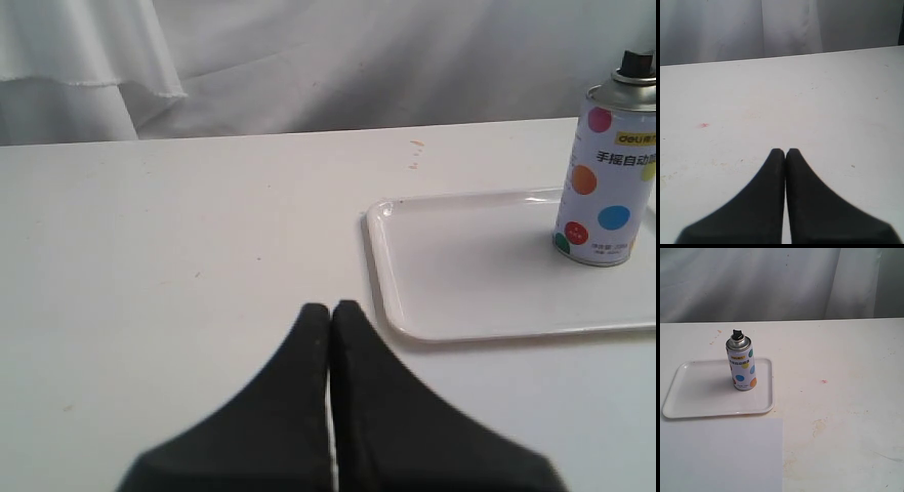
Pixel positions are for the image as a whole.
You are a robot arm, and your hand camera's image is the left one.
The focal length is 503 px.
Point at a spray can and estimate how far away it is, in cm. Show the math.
Position in the image: (607, 173)
Edges: (591, 264), (638, 53)
Size in pixels = sqrt((638 - 591)**2 + (264 - 53)**2) = 216 px
Physical size ~ 16.5 cm
Depth = focal length * physical size / size in pixels = 503 * 16.5 / 216 = 38.4 cm
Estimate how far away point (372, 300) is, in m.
0.400
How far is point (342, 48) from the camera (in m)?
0.777
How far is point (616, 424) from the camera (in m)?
0.298
